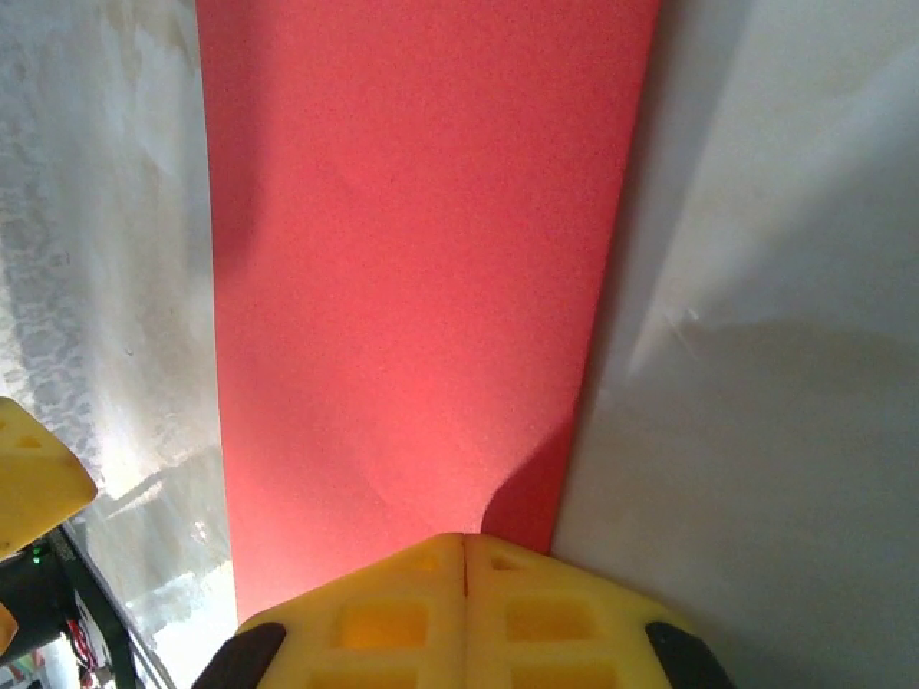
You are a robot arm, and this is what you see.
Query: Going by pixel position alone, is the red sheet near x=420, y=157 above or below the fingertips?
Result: above
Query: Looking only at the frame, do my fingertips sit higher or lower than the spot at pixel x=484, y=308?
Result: lower
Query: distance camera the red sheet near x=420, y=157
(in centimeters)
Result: 8.1cm
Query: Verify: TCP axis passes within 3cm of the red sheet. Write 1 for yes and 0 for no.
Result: 0
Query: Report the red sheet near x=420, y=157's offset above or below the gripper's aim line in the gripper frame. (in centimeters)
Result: up by 6.2cm
